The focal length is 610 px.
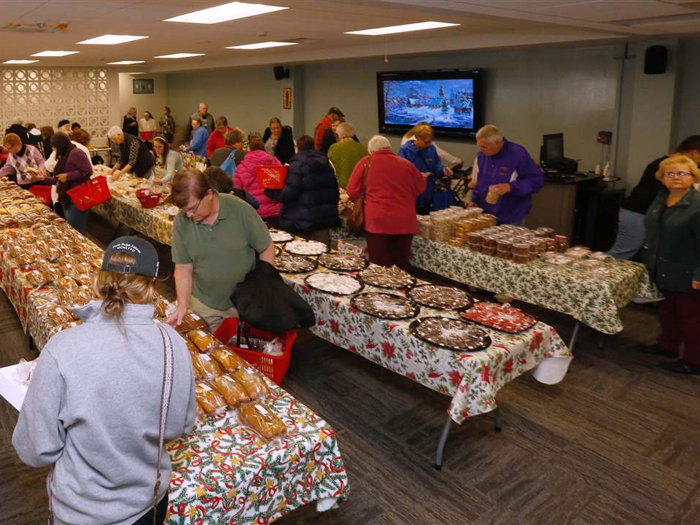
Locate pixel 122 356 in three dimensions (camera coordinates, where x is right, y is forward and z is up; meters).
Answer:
(-0.57, 1.52, -0.24)

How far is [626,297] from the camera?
4144 millimetres

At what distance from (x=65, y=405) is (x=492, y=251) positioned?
3462mm

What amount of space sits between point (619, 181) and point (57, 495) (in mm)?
7266

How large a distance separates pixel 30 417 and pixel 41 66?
13.7 m

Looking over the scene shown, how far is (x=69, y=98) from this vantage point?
1417 centimetres

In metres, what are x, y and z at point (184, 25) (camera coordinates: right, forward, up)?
(-1.57, 5.74, 2.23)

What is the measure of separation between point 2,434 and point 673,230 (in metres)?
4.06

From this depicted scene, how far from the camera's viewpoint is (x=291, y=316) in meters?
3.22

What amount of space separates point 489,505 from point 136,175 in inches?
241

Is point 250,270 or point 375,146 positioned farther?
point 375,146

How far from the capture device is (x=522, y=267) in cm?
423

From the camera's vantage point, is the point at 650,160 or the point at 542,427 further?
the point at 650,160

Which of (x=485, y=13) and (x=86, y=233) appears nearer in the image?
(x=485, y=13)

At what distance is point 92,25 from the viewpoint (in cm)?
564

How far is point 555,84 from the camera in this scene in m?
7.87

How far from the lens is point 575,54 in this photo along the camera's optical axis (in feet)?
24.9

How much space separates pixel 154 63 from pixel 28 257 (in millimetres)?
9324

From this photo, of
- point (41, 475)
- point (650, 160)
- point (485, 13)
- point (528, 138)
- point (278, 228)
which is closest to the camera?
point (41, 475)

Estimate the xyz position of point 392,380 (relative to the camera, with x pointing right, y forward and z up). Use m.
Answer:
(0.27, 3.89, -0.75)

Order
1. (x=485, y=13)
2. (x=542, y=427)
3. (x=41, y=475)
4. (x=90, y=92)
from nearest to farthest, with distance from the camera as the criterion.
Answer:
(x=41, y=475) < (x=542, y=427) < (x=485, y=13) < (x=90, y=92)

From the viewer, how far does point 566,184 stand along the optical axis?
7046 millimetres

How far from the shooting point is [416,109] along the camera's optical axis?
9.58 meters
